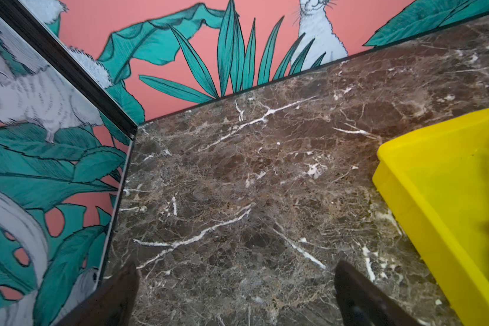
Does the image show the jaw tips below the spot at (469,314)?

No.

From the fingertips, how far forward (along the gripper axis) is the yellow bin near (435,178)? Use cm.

17.9cm or so.

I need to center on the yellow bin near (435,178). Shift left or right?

Easy: right.

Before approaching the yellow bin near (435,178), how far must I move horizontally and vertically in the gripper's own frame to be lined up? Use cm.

Move 28.1cm to the right and 6.1cm down.

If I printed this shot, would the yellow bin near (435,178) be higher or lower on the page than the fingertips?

In the shot, the yellow bin near (435,178) appears higher than the fingertips.

